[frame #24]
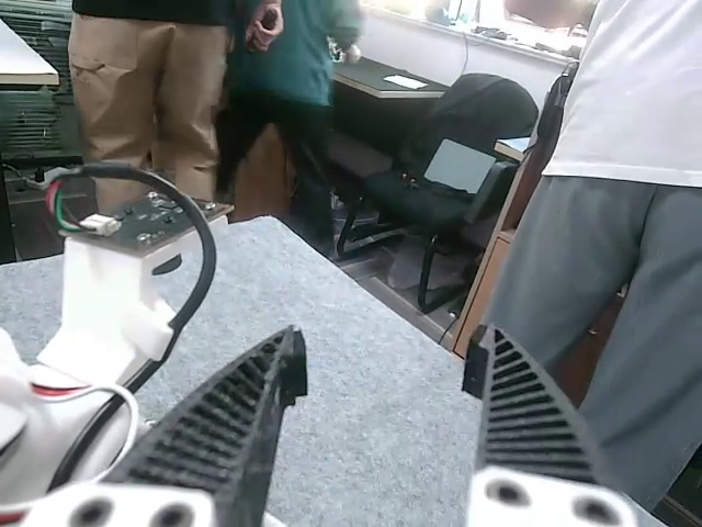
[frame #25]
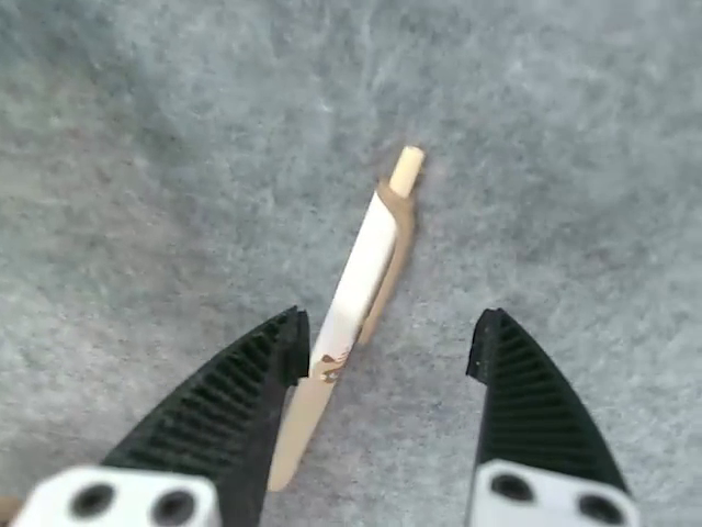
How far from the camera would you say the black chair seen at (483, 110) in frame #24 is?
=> 57.1 in
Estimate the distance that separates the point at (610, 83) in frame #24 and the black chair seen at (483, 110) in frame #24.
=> 35.1 in
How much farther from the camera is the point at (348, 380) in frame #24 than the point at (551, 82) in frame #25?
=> 15.4 in
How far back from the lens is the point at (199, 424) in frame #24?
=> 3.6 in
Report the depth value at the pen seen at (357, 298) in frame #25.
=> 5.7 in
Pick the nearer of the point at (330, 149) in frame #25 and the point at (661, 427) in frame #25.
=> the point at (330, 149) in frame #25
